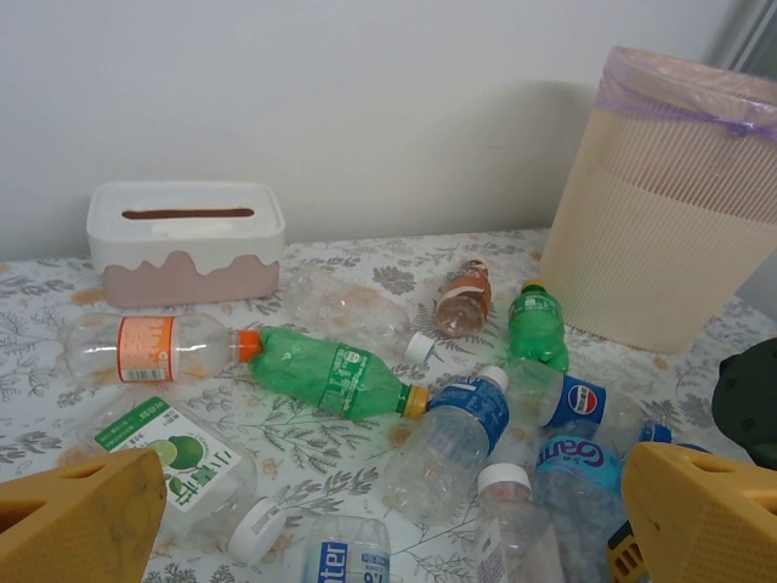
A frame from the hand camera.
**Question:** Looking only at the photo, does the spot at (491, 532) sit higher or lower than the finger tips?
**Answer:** lower

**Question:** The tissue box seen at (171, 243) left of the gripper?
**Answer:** yep

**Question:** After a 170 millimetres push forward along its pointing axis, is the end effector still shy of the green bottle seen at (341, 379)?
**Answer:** yep

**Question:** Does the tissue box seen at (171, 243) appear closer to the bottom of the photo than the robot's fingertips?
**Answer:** nope

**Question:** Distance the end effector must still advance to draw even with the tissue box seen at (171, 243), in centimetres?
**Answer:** 36.8 centimetres

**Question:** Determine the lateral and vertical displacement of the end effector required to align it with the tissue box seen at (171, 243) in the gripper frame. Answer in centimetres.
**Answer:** 21.2 centimetres to the left, 8.5 centimetres down

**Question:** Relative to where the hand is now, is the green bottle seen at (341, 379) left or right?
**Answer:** left

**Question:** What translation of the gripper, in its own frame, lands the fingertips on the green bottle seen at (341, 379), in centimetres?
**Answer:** 4.0 centimetres to the left, 17.0 centimetres down, 26.7 centimetres forward

